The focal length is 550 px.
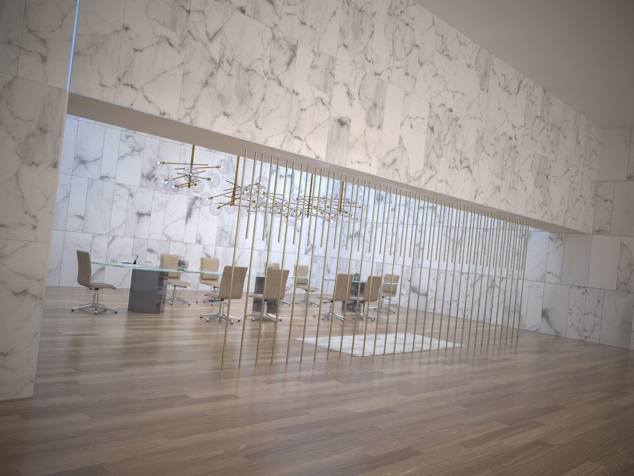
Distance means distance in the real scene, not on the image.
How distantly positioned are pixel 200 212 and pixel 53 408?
10698 millimetres

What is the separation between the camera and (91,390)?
15.7 ft

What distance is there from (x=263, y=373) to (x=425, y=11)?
5463mm

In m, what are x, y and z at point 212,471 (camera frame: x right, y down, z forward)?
(-0.64, 1.44, 3.39)

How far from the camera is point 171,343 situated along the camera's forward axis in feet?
23.7

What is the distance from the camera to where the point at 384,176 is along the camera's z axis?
7.40m

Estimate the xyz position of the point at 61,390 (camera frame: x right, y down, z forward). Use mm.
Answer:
(-2177, 1301, 4681)

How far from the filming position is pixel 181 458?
139 inches

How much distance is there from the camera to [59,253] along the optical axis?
12.2m

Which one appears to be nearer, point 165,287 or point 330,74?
point 330,74

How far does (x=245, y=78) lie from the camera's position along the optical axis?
5706mm

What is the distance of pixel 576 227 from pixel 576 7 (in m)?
6.12

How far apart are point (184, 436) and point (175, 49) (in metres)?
3.42

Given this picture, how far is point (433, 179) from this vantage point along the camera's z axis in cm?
820

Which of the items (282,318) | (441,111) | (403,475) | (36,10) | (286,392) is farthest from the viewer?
(282,318)

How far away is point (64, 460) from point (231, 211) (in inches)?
337

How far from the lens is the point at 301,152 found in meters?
6.32

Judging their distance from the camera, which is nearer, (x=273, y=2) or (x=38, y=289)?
(x=38, y=289)

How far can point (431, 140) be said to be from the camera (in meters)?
8.10

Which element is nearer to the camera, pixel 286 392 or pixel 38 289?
pixel 38 289

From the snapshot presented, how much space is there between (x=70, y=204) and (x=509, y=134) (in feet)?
30.7

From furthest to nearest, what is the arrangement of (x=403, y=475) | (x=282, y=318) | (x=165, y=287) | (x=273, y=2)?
(x=282, y=318)
(x=165, y=287)
(x=273, y=2)
(x=403, y=475)

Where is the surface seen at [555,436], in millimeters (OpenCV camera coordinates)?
(2135, 1775, 4911)
